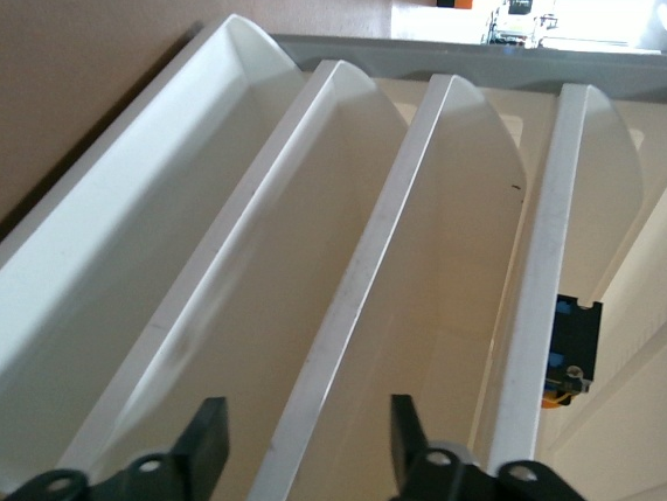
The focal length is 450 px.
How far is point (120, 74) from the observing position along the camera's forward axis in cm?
23.0

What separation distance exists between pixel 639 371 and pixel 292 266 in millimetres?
208

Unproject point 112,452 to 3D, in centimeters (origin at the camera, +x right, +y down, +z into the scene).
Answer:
(-7.8, 7.1, 16.0)

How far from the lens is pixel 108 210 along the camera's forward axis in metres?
0.22

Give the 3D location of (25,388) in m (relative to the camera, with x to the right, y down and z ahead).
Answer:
(-0.133, 0.059, 0.196)

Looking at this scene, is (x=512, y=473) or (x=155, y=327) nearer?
(x=512, y=473)

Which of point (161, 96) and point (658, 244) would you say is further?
point (658, 244)

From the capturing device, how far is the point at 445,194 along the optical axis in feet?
0.92

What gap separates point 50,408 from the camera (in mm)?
202

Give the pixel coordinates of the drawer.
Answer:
[424,254]

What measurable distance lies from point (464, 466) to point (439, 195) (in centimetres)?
19.3

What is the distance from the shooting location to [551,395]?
0.635 feet

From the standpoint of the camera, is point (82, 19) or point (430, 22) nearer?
point (82, 19)

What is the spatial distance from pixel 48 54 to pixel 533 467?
0.774ft

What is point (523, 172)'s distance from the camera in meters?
0.26

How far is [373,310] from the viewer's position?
18.5cm

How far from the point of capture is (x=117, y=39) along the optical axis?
0.22 metres

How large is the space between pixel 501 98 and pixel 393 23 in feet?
1.37
